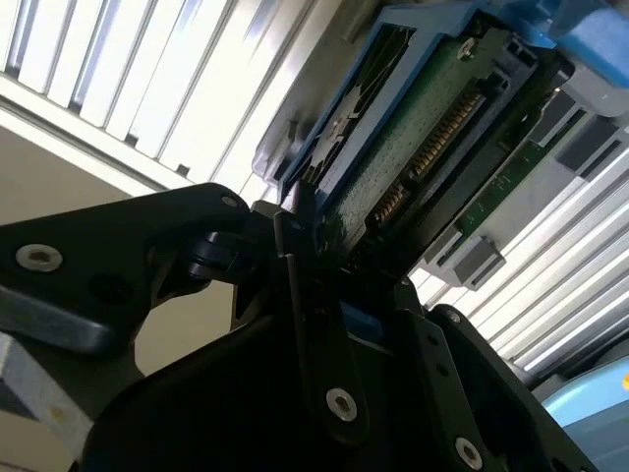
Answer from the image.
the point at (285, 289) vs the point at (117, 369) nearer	The point at (117, 369)
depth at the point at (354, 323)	10.6 cm
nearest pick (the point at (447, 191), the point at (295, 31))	The point at (447, 191)
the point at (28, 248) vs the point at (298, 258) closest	The point at (28, 248)
